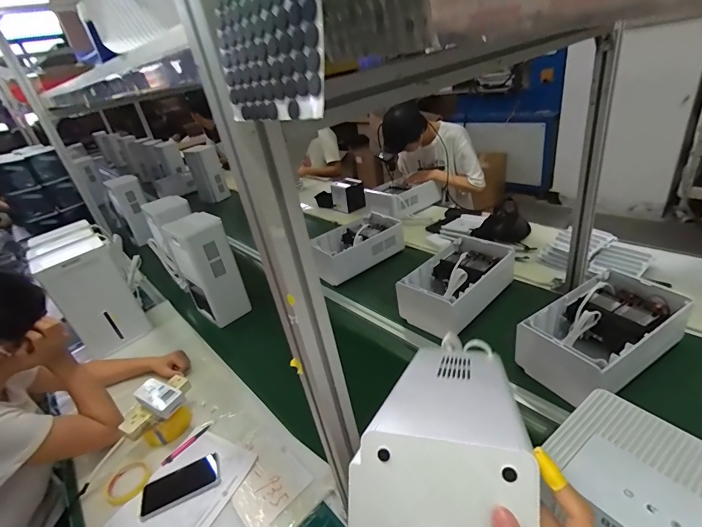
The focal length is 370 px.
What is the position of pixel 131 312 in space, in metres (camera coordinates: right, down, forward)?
(-0.824, 0.183, 1.398)

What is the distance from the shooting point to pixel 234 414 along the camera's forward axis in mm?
938

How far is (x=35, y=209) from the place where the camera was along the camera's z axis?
6.628 ft

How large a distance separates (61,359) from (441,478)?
96.0 centimetres

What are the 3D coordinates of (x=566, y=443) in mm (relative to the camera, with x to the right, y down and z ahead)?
(235, 196, 405)

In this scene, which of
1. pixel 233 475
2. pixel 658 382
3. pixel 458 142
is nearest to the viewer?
pixel 233 475

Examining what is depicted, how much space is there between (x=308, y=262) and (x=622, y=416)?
38.5 cm

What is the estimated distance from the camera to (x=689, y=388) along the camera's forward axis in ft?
4.26

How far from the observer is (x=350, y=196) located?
1969mm

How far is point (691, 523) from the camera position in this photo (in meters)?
0.33

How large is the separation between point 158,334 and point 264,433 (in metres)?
0.68

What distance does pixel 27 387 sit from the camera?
973mm

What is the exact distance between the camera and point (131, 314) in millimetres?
1404

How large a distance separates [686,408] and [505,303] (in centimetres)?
77.5

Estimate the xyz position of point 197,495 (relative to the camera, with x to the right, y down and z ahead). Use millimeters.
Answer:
(-319, 481, 773)

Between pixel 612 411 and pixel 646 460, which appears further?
pixel 612 411

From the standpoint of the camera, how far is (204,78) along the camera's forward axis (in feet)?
0.96

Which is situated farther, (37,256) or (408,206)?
(408,206)

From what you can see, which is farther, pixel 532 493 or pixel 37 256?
pixel 37 256

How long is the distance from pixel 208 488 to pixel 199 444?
4.84 inches

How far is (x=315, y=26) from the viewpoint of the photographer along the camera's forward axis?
176 millimetres

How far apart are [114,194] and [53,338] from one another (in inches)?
58.15

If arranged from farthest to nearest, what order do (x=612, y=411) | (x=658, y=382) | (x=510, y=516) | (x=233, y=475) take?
(x=658, y=382), (x=233, y=475), (x=612, y=411), (x=510, y=516)
